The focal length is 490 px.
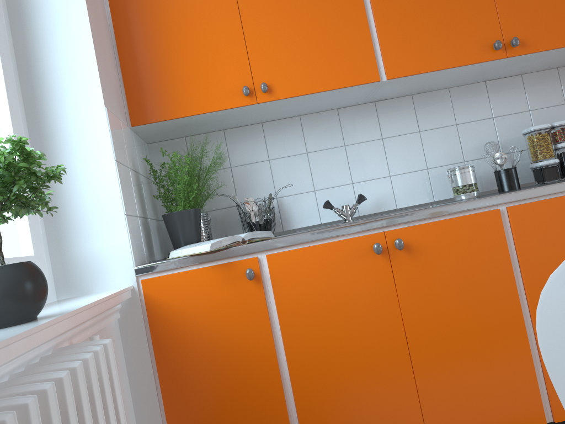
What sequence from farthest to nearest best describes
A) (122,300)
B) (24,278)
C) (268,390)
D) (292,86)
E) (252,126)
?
(252,126)
(292,86)
(268,390)
(122,300)
(24,278)

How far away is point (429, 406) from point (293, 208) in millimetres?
1046

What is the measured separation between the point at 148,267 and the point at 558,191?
1.43 m

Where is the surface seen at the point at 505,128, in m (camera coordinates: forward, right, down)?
(2.40, 1.16, -0.38)

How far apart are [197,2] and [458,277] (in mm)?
1473

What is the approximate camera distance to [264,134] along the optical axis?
7.73ft

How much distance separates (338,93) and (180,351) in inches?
48.1

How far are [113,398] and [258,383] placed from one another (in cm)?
66

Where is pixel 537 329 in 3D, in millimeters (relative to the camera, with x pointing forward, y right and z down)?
(357, 197, 89)

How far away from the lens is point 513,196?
1.69m

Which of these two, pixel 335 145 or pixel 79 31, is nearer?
pixel 79 31

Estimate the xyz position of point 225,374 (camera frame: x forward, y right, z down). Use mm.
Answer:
(1621, -139, 557)

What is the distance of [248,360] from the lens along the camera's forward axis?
163cm

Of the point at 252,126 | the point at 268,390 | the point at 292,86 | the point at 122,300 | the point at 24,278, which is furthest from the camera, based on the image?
the point at 252,126

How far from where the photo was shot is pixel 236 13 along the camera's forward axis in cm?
201

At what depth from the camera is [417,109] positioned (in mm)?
2388

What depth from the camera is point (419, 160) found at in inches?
93.4

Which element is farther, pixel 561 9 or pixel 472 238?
pixel 561 9

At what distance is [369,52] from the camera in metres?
2.02

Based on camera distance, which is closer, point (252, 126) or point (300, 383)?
point (300, 383)

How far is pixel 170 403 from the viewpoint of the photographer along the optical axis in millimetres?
1610

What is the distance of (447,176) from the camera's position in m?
2.37

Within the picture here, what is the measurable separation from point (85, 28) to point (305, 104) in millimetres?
946
